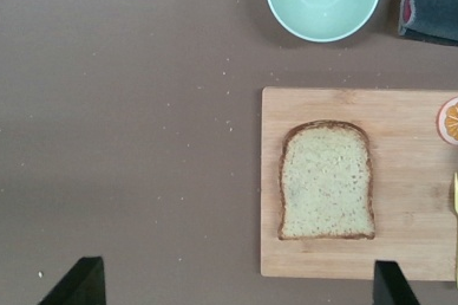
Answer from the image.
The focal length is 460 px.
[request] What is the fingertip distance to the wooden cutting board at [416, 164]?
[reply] 41.8 cm
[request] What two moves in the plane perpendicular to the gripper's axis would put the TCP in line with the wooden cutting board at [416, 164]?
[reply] right by 18.4 cm, then down by 5.5 cm
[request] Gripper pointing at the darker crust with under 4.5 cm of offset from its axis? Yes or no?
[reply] no
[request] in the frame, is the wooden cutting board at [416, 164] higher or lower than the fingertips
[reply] higher
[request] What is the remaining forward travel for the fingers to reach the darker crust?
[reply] 36.8 cm
